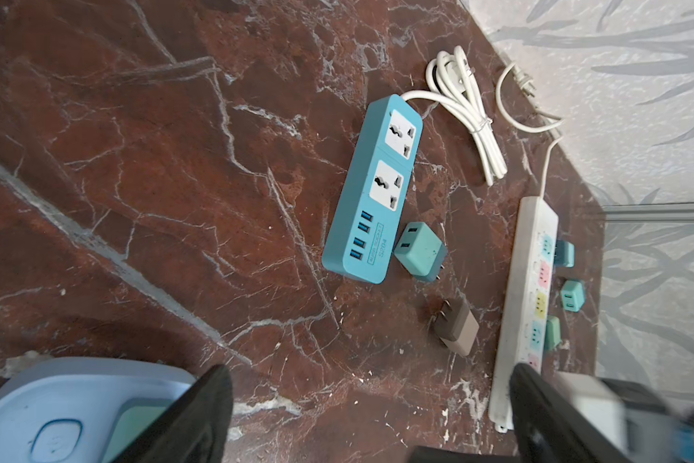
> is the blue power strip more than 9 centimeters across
Nope.
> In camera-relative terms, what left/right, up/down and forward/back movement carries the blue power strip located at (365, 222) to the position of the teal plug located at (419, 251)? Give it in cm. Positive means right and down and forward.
(+5.3, +3.0, +4.9)
